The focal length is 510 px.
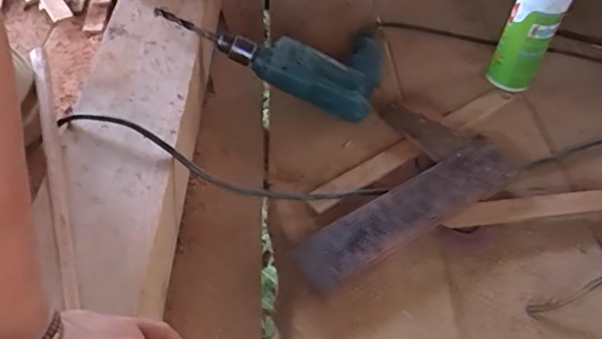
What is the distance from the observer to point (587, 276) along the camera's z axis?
55.4cm

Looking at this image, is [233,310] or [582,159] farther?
[582,159]

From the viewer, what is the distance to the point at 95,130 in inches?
21.35

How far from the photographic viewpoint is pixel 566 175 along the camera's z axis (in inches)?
26.29

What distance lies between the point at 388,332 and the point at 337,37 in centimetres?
53.6

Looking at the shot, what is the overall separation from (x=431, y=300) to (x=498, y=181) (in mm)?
175

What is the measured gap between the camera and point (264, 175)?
647 millimetres

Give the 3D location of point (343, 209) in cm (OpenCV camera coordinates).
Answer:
(4.9, 4.6, 59.2)

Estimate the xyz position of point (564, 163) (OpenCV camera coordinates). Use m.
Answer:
(0.351, -0.008, 0.684)

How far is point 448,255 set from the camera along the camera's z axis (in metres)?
0.556

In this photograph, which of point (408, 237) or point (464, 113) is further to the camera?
point (464, 113)

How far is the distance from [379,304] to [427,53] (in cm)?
47.8

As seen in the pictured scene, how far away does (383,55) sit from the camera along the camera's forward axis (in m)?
0.832

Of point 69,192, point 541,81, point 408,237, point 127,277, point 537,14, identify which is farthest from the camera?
point 541,81

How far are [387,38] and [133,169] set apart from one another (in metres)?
0.520

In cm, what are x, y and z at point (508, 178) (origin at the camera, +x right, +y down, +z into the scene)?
(24.5, 1.1, 60.8)

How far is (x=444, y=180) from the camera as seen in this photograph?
610 mm

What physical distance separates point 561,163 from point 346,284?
0.359 m

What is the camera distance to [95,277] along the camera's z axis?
42.8 cm

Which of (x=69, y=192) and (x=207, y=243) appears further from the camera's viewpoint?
(x=207, y=243)

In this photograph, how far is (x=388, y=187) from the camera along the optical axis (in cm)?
61.5

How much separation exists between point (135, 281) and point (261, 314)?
0.133 metres

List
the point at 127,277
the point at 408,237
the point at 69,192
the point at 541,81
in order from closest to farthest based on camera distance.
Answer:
the point at 127,277 < the point at 69,192 < the point at 408,237 < the point at 541,81
